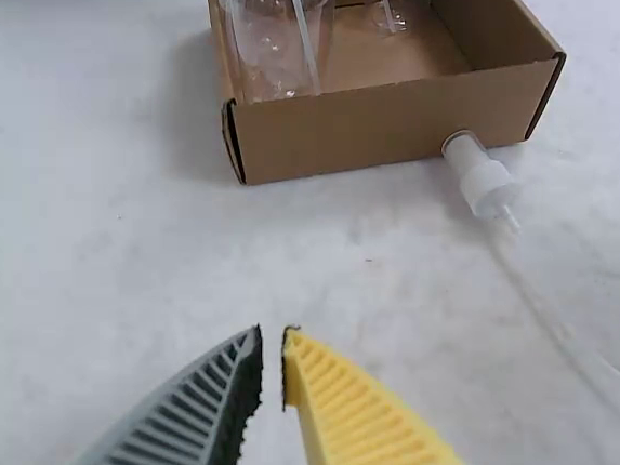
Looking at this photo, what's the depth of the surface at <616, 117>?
~26.5 cm.
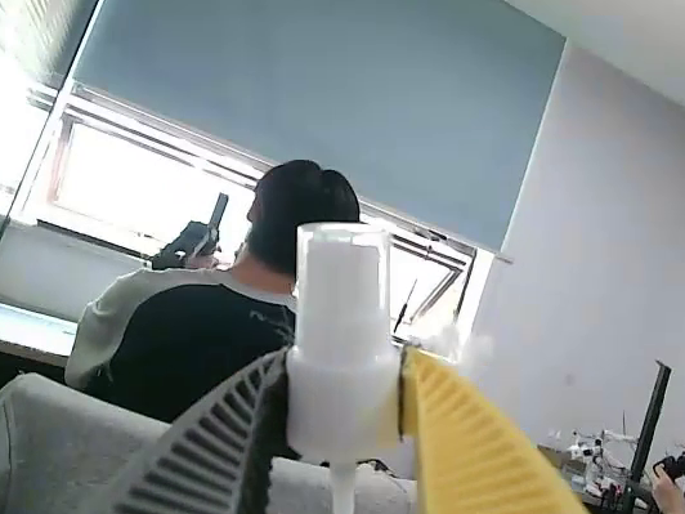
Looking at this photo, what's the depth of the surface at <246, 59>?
~213.6 cm.
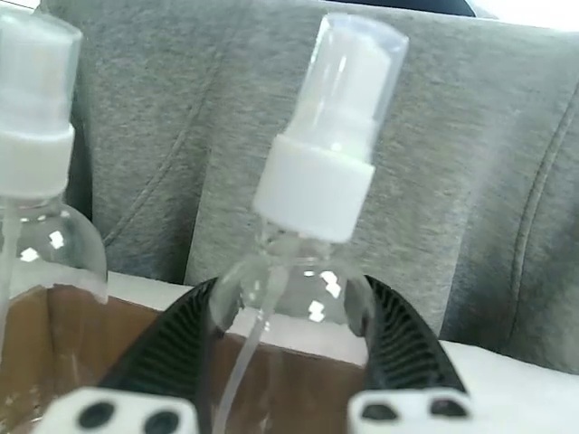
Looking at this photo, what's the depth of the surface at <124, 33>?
~25.5 cm.
